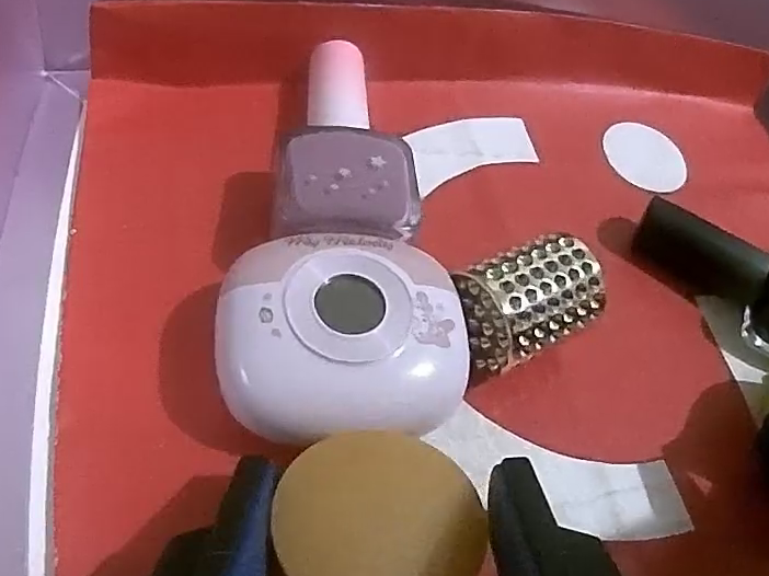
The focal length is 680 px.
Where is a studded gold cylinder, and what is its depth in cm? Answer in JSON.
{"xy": [534, 302], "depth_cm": 14.2}
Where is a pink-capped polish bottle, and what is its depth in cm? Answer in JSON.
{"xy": [343, 153], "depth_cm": 16.0}
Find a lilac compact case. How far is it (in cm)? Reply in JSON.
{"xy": [337, 341], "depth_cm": 12.5}
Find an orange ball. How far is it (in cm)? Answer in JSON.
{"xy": [377, 528], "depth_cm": 10.7}
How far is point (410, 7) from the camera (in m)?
0.194
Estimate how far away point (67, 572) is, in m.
0.109
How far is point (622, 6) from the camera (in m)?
0.208
